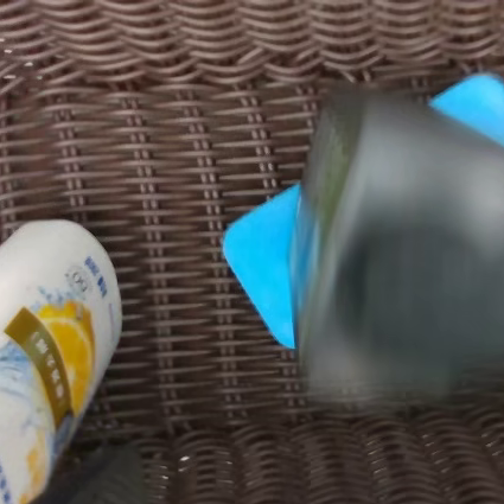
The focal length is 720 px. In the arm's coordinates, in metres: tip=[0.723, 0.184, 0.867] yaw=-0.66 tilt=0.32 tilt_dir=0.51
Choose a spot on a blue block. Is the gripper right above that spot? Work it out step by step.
Blue block: at (259, 268)
Where the gripper would land: (310, 321)
Offset right in the picture ≈ -0.019 m
Offset up in the picture ≈ 0.022 m
Picture right, in the arm's axes = (cos(yaw), sin(yaw)) = (cos(-0.66), sin(-0.66)) = (0.790, -0.613)
Picture up, in the arm's axes = (-sin(yaw), cos(yaw)) = (0.613, 0.790)
Move = offset right * picture right + offset up * picture up = -0.019 * (0.790, -0.613) + 0.022 * (0.613, 0.790) = (-0.002, 0.029) m
Goal = tip + move = (0.723, 0.184) + (-0.002, 0.029) = (0.721, 0.213) m
Length of the move = sqrt((-0.002)^2 + 0.029^2) = 0.029 m
Lined up (within 0.02 m)? 0.029 >= 0.02, so no
